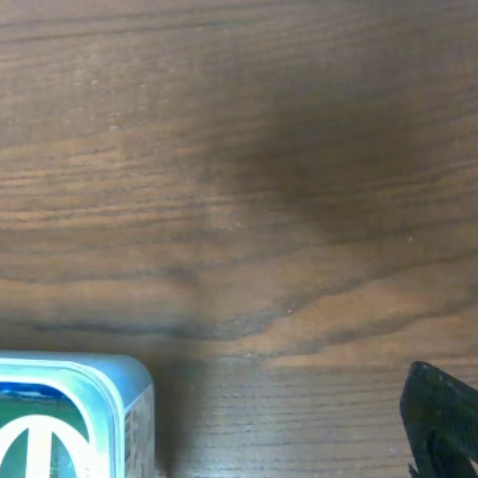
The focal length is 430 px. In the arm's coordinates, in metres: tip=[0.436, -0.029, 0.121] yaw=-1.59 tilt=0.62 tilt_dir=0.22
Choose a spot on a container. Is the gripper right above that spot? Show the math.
Container: at (67, 433)
Where the gripper would land: (231, 348)
Error right in the image ≈ -0.061 m
Error up in the image ≈ -0.029 m
Image right, in the arm's axes = (cos(yaw), sin(yaw)) = (cos(-1.59), sin(-1.59)) = (-0.019, -1.000)
Image up, in the arm's axes = (-sin(yaw), cos(yaw)) = (1.000, -0.019)
Move = error right × image right + error up × image up = -0.061 × (-0.019, -1.000) + (-0.029) × (1.000, -0.019) = (-0.028, 0.062) m
Goal = tip + move = (0.436, -0.029) + (-0.028, 0.062) = (0.408, 0.033) m
Length of the move = √((-0.028)² + 0.062²) = 0.068 m
Lined up (within 0.02 m)? 0.068 ≥ 0.02, so no
